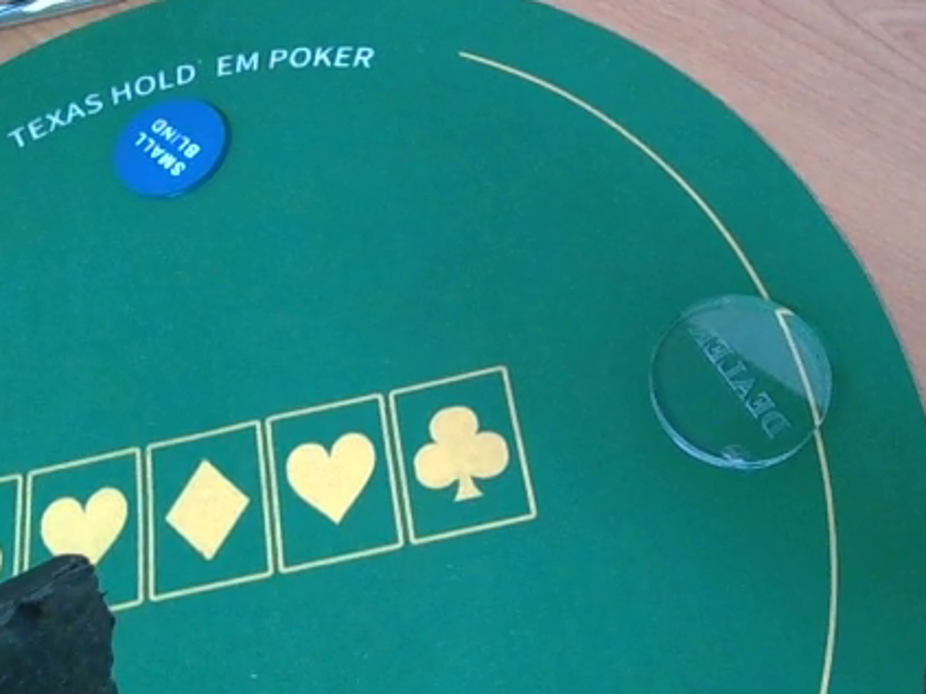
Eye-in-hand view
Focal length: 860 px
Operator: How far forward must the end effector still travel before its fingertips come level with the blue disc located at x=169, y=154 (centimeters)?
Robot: 27.6 centimeters.
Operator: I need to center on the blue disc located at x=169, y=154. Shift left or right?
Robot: Left.
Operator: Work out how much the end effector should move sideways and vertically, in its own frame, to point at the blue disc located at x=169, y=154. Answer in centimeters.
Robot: 15.0 centimeters left / 3.3 centimeters down.
